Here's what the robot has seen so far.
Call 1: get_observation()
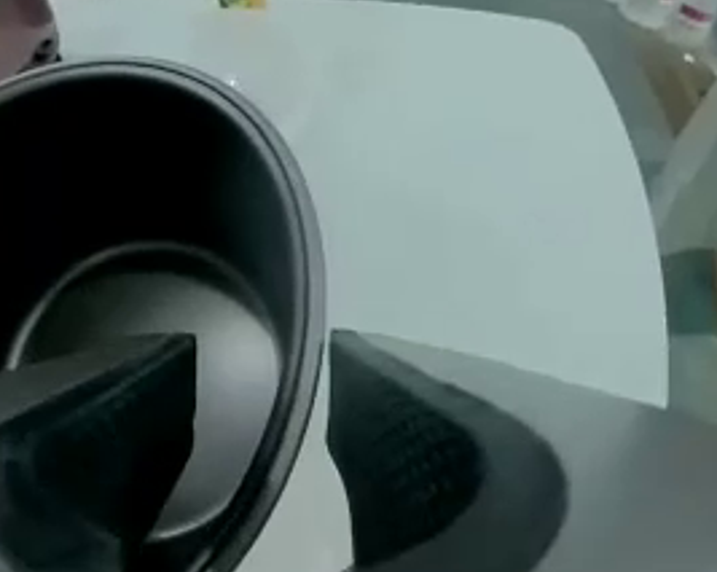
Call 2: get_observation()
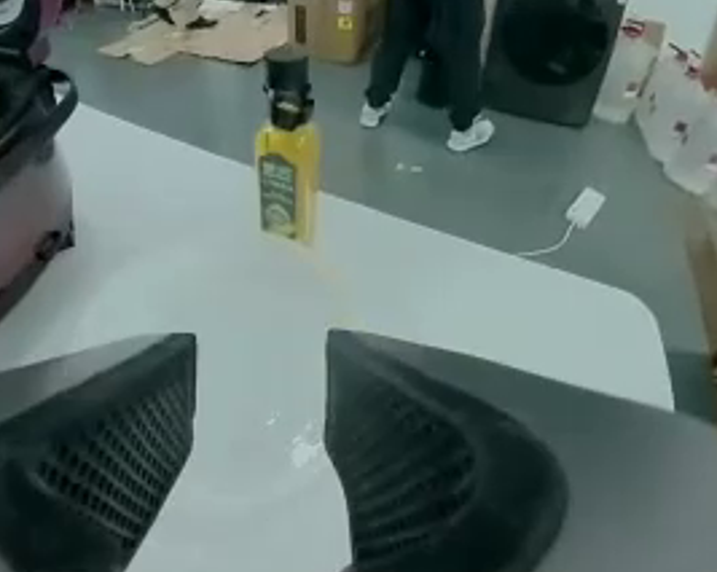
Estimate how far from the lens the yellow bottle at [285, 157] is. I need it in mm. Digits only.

301

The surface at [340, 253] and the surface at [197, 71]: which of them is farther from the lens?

surface at [197, 71]

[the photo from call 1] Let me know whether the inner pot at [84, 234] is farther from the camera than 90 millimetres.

Yes

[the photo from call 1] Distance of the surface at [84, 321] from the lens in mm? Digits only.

191

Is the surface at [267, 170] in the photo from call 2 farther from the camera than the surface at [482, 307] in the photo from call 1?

Yes

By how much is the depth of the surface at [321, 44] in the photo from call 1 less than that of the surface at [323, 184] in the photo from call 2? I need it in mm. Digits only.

1228

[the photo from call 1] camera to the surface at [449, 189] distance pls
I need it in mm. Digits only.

293

